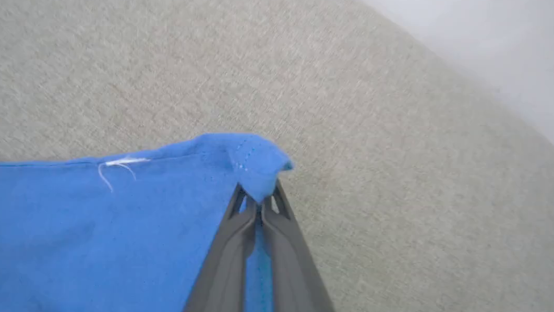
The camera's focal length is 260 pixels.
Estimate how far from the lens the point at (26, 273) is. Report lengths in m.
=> 0.115
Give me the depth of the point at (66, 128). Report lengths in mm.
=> 148
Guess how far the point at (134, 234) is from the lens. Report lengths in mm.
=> 132
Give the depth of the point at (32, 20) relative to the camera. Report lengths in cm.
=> 15.6
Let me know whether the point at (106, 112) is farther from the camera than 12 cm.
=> Yes.
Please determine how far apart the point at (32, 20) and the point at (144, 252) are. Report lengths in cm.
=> 17.6
